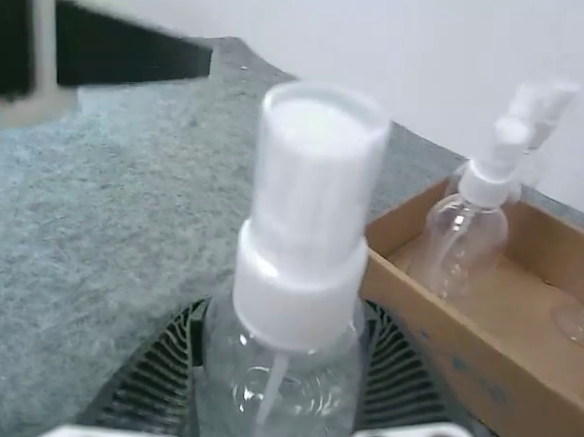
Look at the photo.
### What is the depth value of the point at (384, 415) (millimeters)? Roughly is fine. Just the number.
83

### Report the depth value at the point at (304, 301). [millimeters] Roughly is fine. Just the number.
92

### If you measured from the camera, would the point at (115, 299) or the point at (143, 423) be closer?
point at (143, 423)

